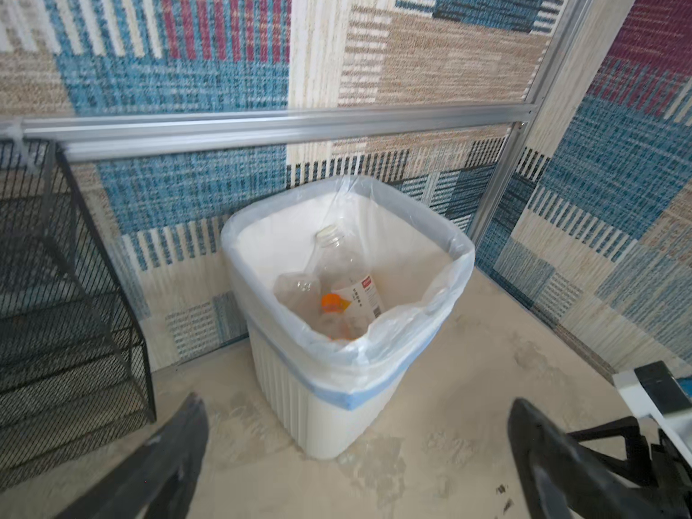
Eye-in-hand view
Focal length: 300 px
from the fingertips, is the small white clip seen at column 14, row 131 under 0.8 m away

Yes

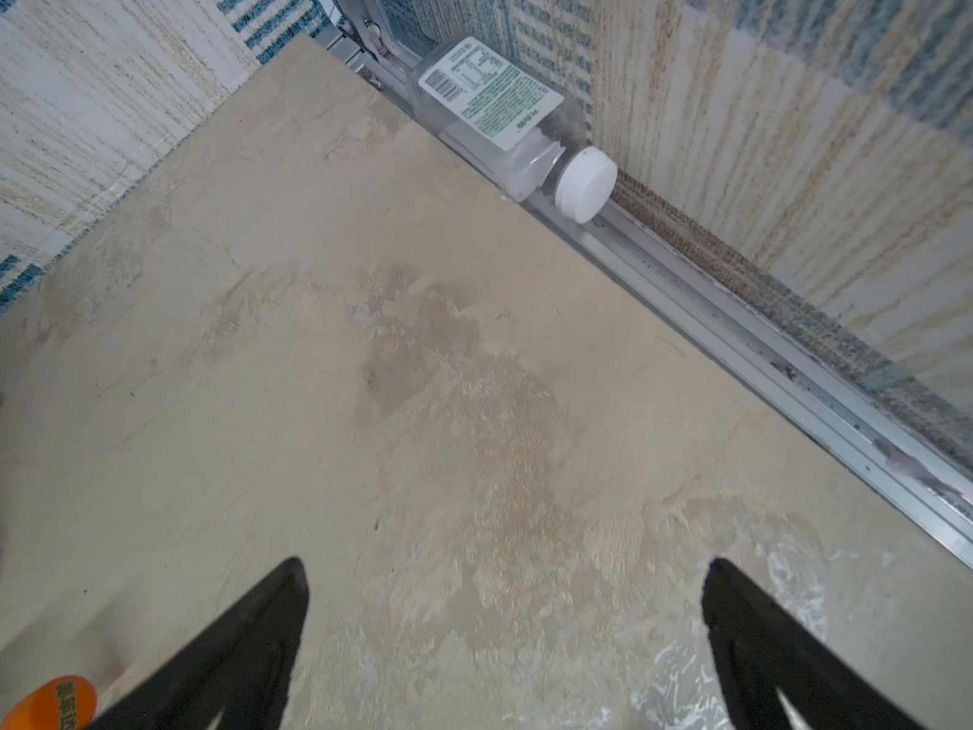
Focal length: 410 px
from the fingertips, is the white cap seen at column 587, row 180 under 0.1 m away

No

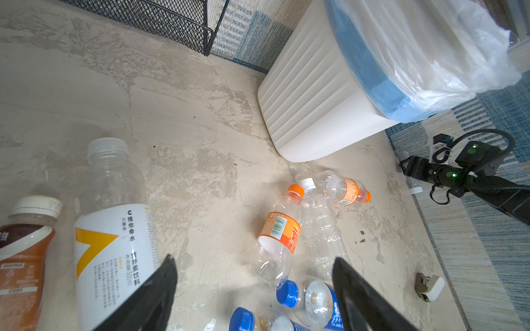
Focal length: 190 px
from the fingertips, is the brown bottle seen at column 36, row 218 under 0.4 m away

Yes

